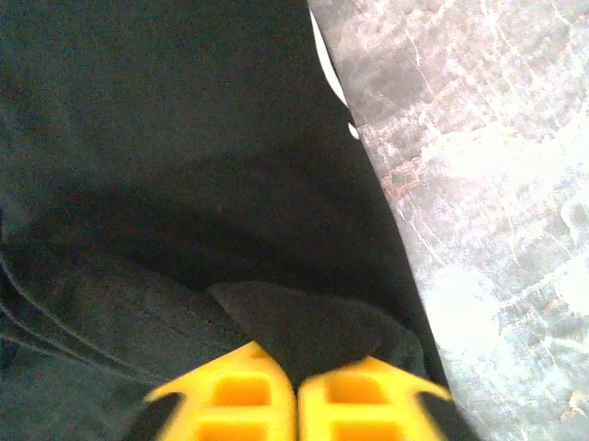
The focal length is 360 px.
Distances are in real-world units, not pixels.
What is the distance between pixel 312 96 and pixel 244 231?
0.055m

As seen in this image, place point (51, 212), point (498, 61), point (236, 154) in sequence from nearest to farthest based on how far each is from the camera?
point (498, 61) < point (236, 154) < point (51, 212)

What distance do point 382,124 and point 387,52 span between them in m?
0.022

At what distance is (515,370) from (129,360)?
0.496 ft

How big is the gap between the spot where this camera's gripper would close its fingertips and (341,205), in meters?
0.054

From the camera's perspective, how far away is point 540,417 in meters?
0.143

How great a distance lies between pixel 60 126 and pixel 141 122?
34 mm

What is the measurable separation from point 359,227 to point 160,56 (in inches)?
3.56

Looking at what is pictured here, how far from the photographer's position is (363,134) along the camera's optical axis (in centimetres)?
12.1

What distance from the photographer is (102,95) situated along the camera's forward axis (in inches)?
5.09

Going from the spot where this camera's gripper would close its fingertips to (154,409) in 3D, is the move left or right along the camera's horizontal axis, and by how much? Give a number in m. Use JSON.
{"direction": "left", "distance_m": 0.024}

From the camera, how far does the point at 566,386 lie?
137 millimetres

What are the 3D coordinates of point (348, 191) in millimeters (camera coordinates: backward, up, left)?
(-125, 9, -17)

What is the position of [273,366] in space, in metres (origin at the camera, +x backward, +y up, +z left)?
(-0.073, -0.030, 0.005)

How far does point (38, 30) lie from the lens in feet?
0.411

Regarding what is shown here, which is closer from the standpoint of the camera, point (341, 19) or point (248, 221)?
point (341, 19)

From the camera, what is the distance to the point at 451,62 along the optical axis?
0.358 ft

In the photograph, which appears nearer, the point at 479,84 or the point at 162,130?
the point at 479,84

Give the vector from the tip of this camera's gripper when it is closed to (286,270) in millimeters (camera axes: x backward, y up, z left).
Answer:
(-44, 15, 5)

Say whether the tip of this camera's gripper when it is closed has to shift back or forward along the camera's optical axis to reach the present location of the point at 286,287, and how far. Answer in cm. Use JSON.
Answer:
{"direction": "forward", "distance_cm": 4.3}

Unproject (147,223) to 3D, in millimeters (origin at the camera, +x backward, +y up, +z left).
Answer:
(-144, -3, 61)

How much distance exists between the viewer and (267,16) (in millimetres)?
113

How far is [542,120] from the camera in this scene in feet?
0.359

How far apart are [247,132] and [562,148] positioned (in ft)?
0.333

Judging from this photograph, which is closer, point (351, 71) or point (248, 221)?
point (351, 71)

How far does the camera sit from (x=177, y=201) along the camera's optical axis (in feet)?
0.454

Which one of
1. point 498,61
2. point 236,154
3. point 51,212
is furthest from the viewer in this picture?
point 51,212
